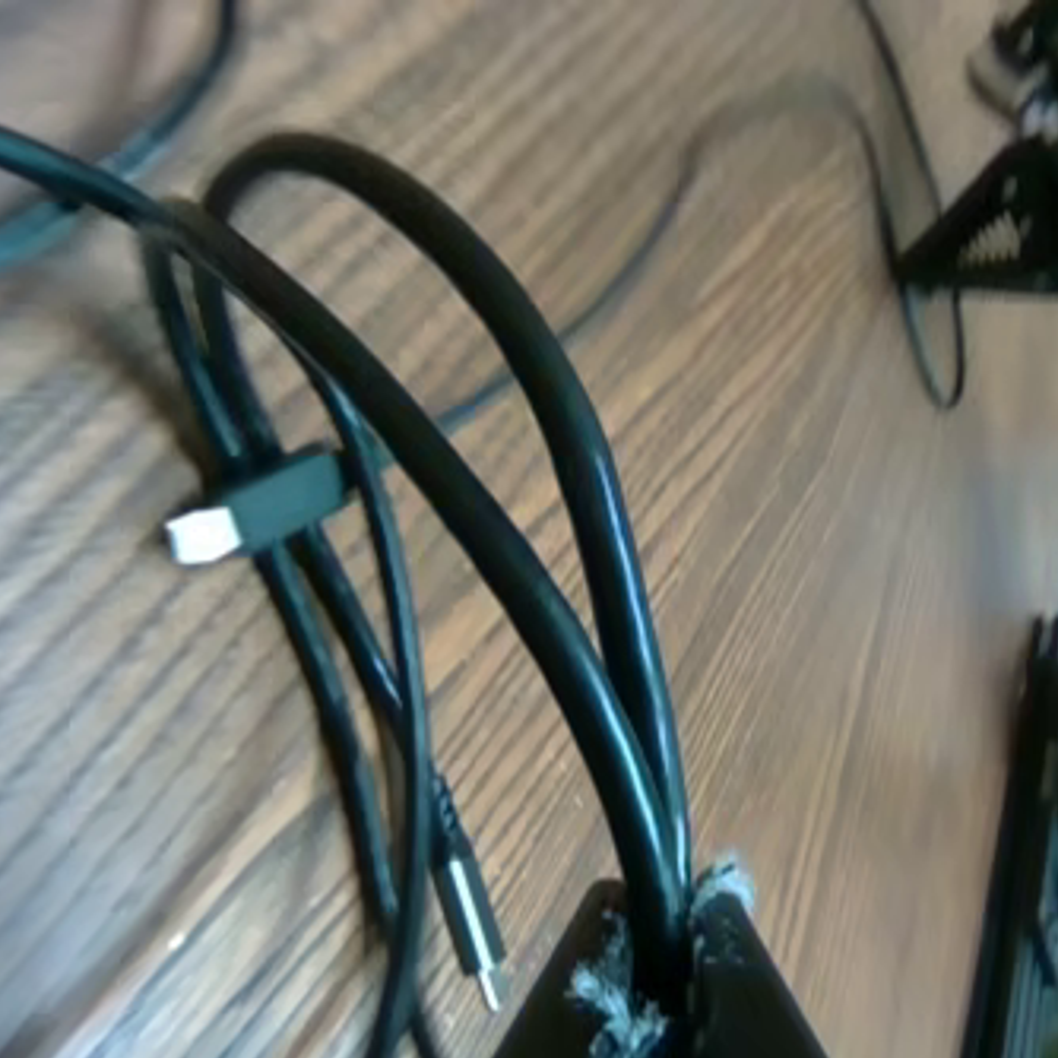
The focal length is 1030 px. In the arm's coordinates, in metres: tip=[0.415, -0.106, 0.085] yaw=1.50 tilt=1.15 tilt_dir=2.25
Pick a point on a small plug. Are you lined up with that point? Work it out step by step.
Small plug: at (457, 869)
Where the gripper would land, going straight down: (90, 879)
Error right in the picture ≈ 0.062 m
Error up in the picture ≈ -0.002 m
Picture right, in the arm's axes = (cos(yaw), sin(yaw)) = (cos(1.50), sin(1.50)) = (0.071, 0.997)
Picture up, in the arm's axes = (-sin(yaw), cos(yaw)) = (-0.997, 0.071)
Move = error right * picture right + error up * picture up = 0.062 * (0.071, 0.997) + (-0.002) * (-0.997, 0.071) = (0.006, 0.062) m
Target = tip + move = (0.415, -0.106) + (0.006, 0.062) = (0.421, -0.044) m
Distance to move = sqrt(0.006^2 + 0.062^2) = 0.062 m
Lined up (within 0.02 m)? 0.062 >= 0.02, so no
